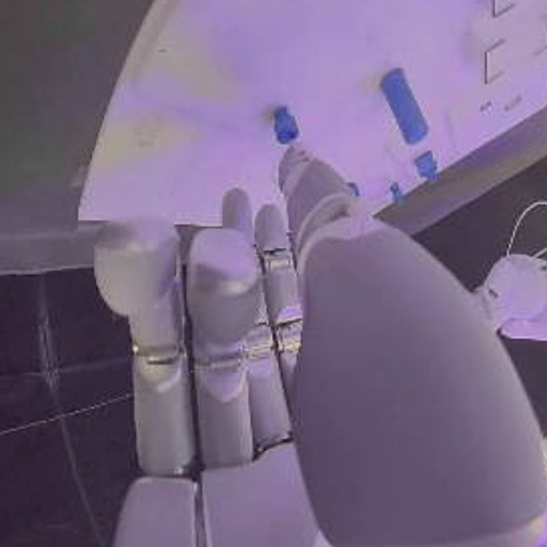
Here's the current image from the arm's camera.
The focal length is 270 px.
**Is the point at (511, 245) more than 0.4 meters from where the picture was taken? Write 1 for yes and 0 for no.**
1

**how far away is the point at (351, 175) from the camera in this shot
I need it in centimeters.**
It's roughly 27.8 centimeters from the lens.

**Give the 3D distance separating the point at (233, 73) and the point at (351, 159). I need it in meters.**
It comes to 0.153 meters.

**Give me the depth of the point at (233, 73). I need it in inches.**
5.2 inches, roughly.

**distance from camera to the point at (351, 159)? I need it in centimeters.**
It's 24.8 centimeters away.

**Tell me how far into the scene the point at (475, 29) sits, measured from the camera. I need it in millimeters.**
That's 118 millimeters.

